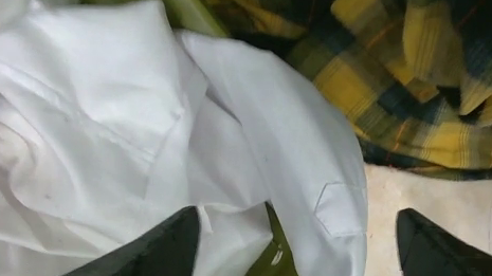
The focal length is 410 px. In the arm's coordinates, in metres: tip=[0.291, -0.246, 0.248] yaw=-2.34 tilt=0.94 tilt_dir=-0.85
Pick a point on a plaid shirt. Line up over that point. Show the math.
Plaid shirt: pixel (444, 28)
Going straight down, the gripper lands at: (283, 209)
Error right in the image ≈ 0.070 m
Error up in the image ≈ 0.084 m
Image right, in the arm's axes = (cos(yaw), sin(yaw)) = (cos(-2.34), sin(-2.34)) = (-0.696, -0.718)
Image up, in the arm's axes = (-sin(yaw), cos(yaw)) = (0.718, -0.696)
Move = error right · image right + error up · image up = 0.070 · (-0.696, -0.718) + 0.084 · (0.718, -0.696) = (0.012, -0.109) m
Goal = tip + move = (0.291, -0.246) + (0.012, -0.109) = (0.303, -0.355) m
Distance to move = √(0.012² + (-0.109)²) = 0.110 m
Already lined up (within 0.02 m)? 0.110 ≥ 0.02, so no
